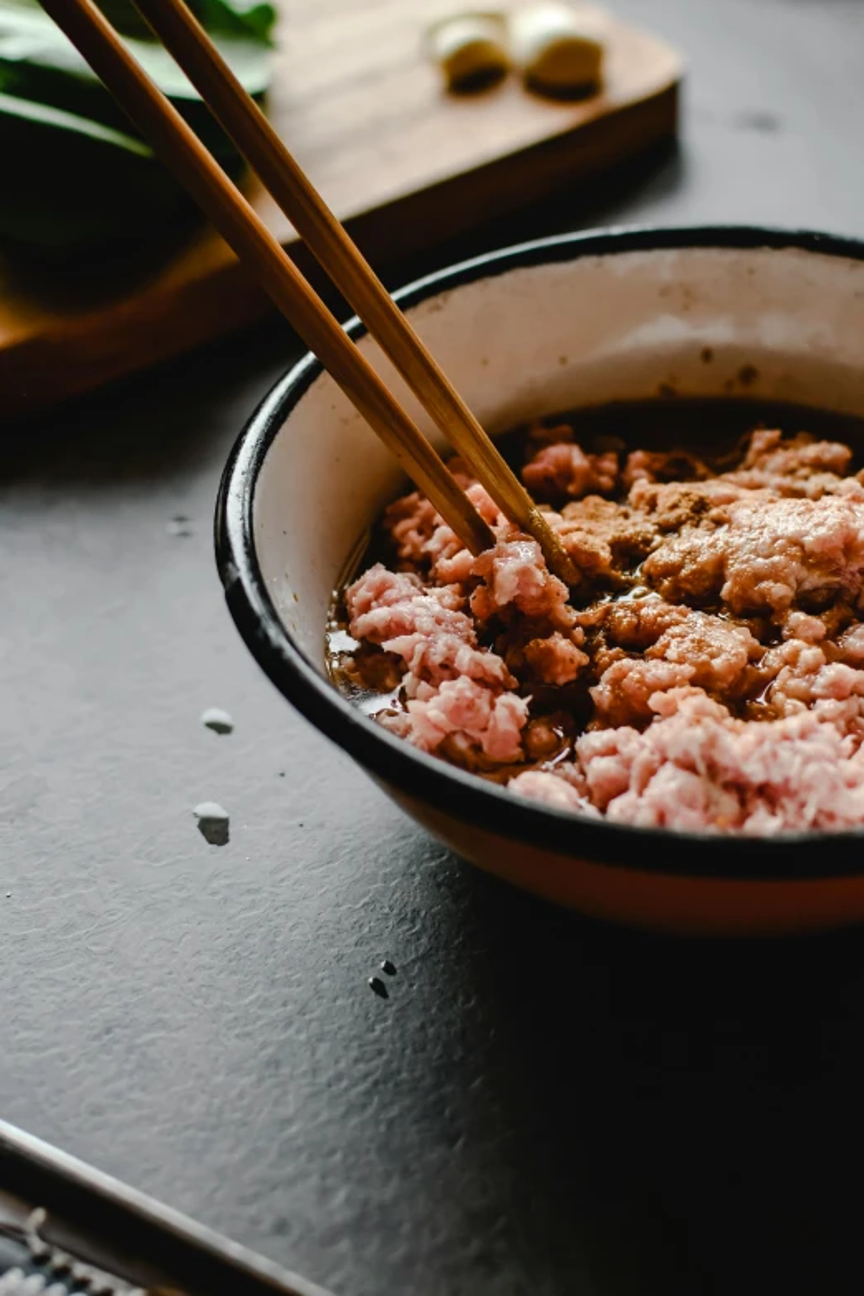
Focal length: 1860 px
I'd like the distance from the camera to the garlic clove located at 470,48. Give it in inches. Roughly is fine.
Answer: about 23 in
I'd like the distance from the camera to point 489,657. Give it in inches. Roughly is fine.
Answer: about 15 in
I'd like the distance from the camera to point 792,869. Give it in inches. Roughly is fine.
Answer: about 13 in
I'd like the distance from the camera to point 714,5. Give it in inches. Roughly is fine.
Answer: about 27 in
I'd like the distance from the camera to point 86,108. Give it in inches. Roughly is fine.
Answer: about 20 in
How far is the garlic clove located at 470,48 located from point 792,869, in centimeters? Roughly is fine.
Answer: about 33 cm
